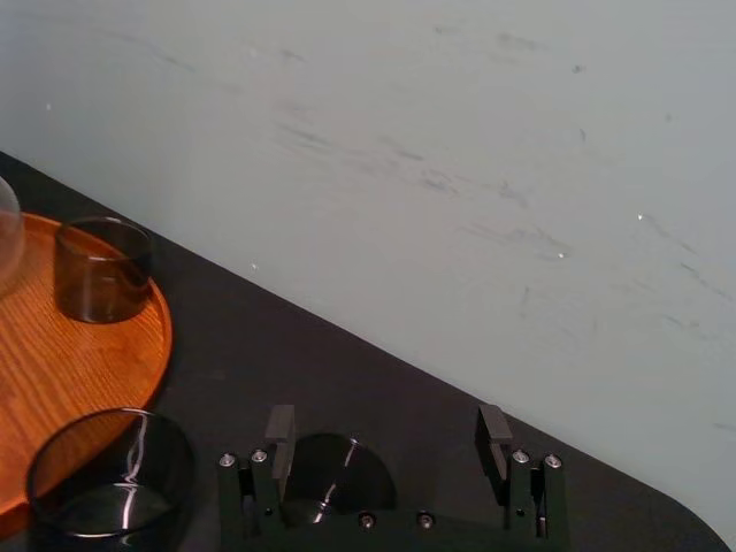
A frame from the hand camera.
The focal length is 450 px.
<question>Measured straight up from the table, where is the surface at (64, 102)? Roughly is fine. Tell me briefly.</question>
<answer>It's 4 inches up.</answer>
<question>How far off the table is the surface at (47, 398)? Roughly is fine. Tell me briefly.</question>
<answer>It's 0 inches up.</answer>
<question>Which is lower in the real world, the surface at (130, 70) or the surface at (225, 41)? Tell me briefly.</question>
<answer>It's the surface at (130, 70).</answer>
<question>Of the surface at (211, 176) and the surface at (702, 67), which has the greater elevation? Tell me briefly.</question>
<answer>It's the surface at (702, 67).</answer>
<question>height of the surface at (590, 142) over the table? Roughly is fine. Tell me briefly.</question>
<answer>Its height is 10 inches.</answer>
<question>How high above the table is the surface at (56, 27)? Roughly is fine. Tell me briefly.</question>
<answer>It's 6 inches up.</answer>
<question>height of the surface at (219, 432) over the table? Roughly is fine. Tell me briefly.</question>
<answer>Its height is 0 inches.</answer>
